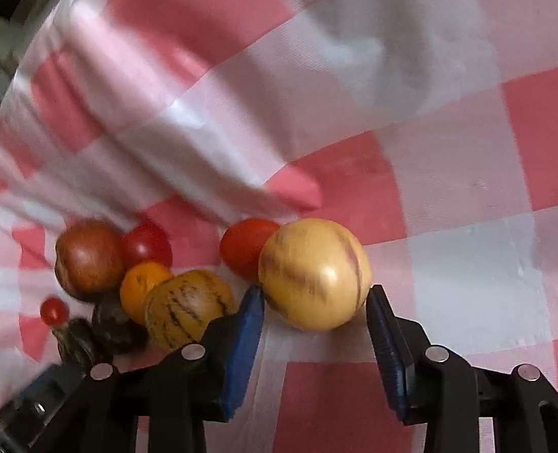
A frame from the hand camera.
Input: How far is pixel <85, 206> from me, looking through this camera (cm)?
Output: 20.2cm
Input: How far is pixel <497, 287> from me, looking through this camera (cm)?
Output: 9.7cm
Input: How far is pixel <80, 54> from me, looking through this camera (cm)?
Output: 9.6cm
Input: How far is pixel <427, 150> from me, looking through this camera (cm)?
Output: 10.7cm
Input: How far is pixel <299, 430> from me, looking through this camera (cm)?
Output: 10.4cm
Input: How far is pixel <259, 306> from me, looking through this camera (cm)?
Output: 10.8cm
